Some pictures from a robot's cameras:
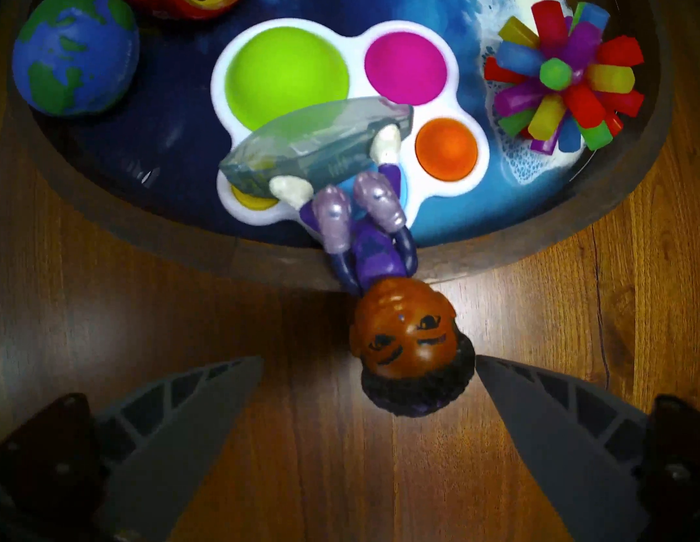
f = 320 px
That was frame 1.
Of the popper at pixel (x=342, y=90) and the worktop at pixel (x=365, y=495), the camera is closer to the popper.
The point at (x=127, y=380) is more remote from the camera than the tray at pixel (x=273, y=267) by 4.3 centimetres.
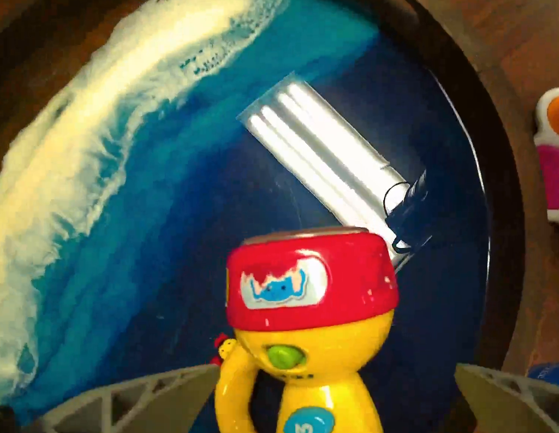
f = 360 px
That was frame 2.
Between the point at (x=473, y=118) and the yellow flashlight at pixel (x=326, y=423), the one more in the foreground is the yellow flashlight at pixel (x=326, y=423).
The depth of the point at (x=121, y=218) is 23.2 centimetres.
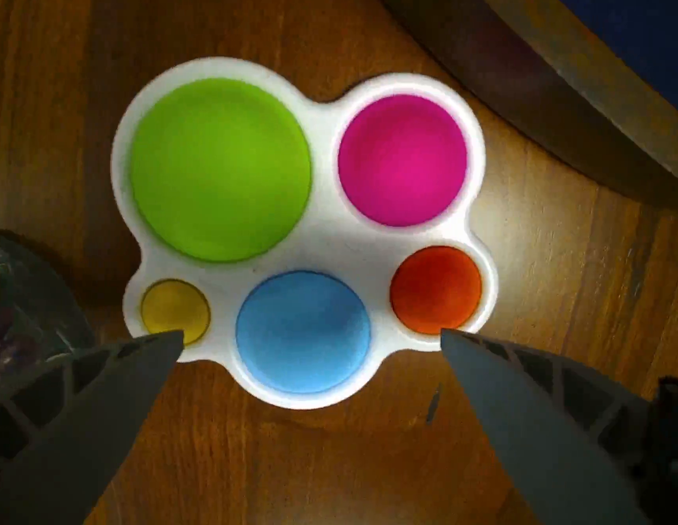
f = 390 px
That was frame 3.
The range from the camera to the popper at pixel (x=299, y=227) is 12.7 centimetres.
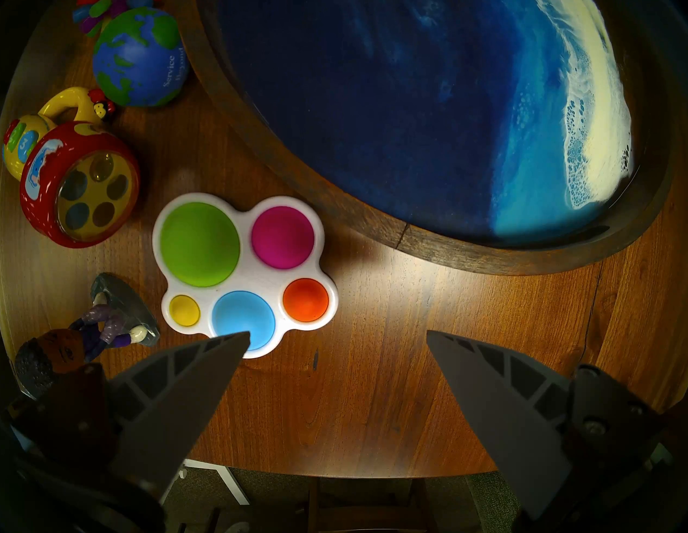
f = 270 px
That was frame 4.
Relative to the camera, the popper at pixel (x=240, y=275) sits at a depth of 18.3 centimetres.
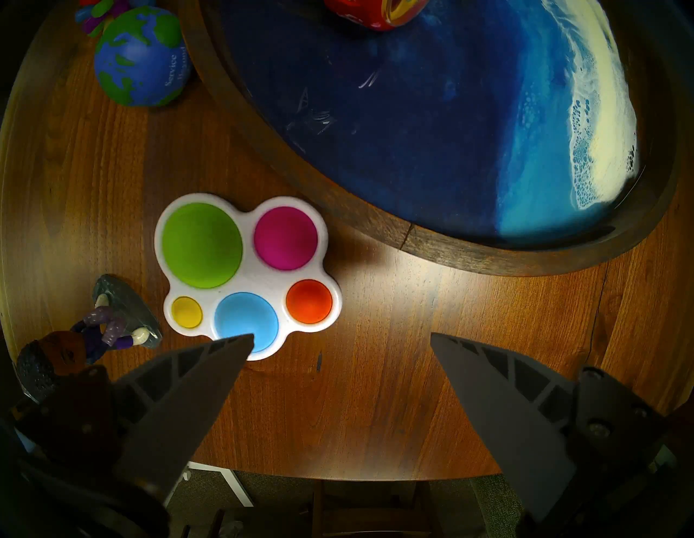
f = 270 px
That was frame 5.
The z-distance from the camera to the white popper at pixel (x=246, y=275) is 18.3 centimetres.
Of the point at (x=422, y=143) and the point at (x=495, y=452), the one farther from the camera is the point at (x=422, y=143).
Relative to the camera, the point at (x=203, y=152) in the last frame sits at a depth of 17.2 centimetres.
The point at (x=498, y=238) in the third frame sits 14.1 centimetres from the camera.
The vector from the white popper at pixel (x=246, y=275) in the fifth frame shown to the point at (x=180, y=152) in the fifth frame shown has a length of 9.9 centimetres.
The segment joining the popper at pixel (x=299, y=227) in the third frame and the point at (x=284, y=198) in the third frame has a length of 1.1 centimetres.
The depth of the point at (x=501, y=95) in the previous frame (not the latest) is 15.8 centimetres.
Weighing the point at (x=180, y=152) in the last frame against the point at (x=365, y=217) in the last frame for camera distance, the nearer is the point at (x=365, y=217) in the last frame.
